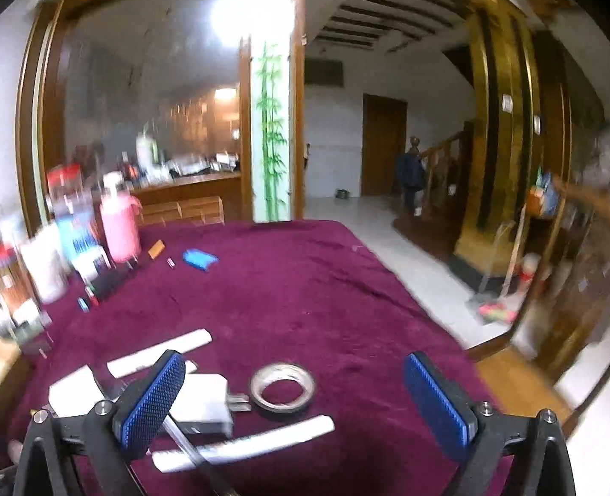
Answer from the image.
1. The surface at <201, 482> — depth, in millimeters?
121 mm
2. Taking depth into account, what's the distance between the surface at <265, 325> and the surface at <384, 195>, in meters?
5.074 m
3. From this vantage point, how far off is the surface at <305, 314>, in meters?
0.334 m
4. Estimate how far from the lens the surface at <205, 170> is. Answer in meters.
1.171 m
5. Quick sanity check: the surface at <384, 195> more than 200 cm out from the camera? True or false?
true
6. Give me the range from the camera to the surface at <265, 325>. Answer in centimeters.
31.0 cm
